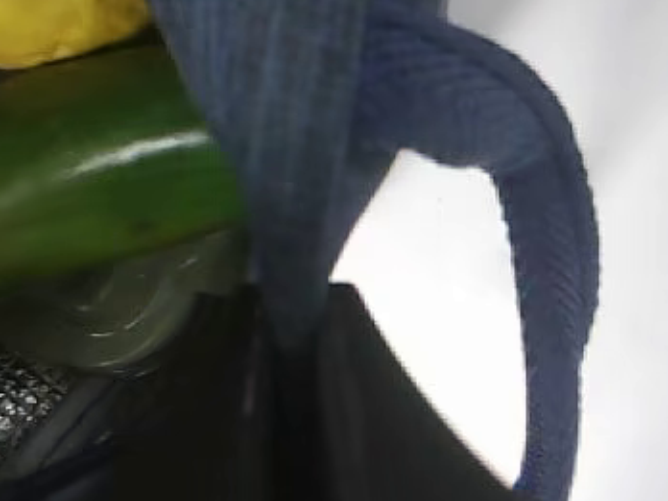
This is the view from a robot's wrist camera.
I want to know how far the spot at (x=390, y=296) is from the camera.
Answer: Somewhere near 326 mm.
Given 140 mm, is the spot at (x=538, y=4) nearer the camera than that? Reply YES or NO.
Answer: NO
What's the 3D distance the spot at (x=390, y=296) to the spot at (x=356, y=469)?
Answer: It's about 246 mm.
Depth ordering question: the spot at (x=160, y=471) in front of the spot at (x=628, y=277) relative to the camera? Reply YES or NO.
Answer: YES
